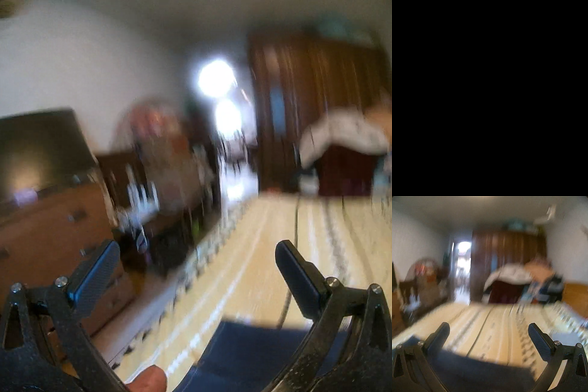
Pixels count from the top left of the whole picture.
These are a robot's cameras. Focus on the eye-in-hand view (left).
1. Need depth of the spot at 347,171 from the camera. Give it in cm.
116.1 cm
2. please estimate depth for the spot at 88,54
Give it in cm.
107.8 cm
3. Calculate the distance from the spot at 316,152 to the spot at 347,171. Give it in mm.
334 mm
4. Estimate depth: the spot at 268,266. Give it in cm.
56.1 cm
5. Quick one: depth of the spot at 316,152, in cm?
130.1 cm
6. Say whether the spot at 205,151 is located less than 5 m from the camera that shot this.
yes
